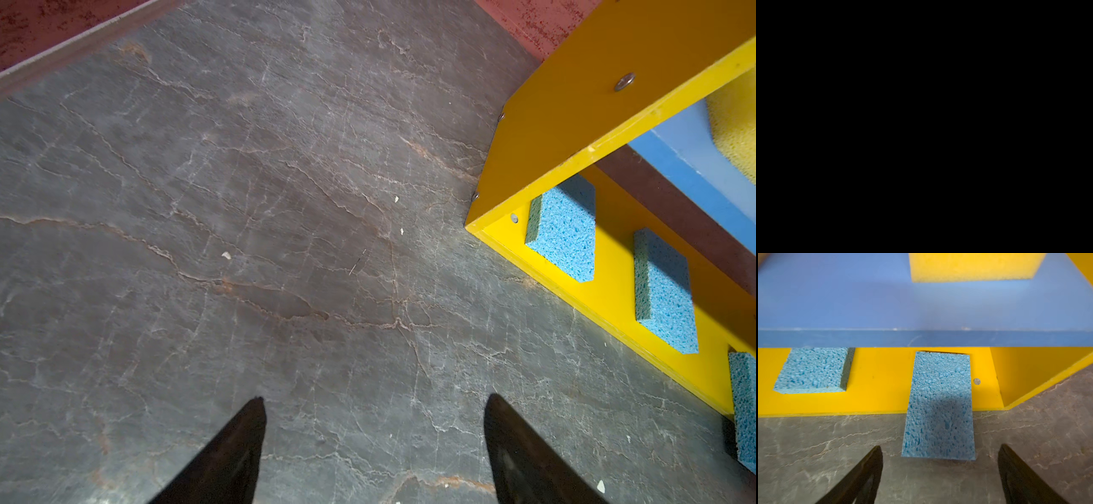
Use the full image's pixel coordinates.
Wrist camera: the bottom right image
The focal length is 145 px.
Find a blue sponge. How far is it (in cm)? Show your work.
Pixel: (939, 403)
Edge pixels: (938, 458), (945, 353)
Apparent size = sqrt((945 - 938)^2 + (458 - 353)^2) = 105 px
Physical size ≈ 12.1 cm
Depth = focal length * physical size / apparent size = 145 * 12.1 / 105 = 16.7 cm
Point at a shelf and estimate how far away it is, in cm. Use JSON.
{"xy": [880, 380], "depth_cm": 19.5}
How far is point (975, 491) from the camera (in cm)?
15.8
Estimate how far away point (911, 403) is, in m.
0.168
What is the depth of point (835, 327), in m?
0.063
